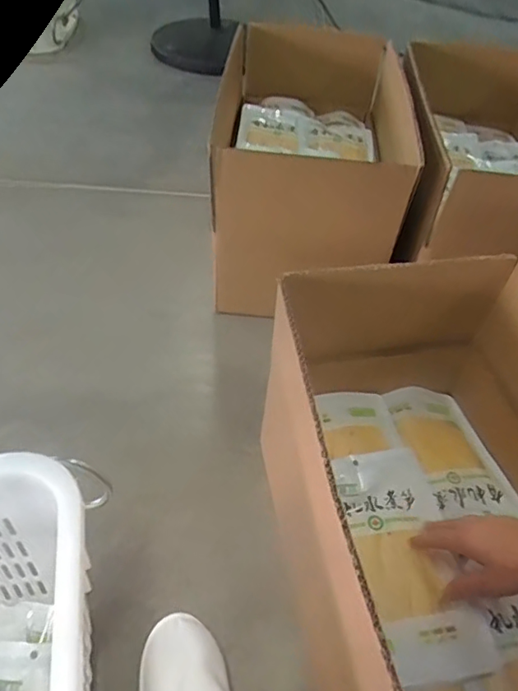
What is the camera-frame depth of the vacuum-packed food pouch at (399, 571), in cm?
60.2
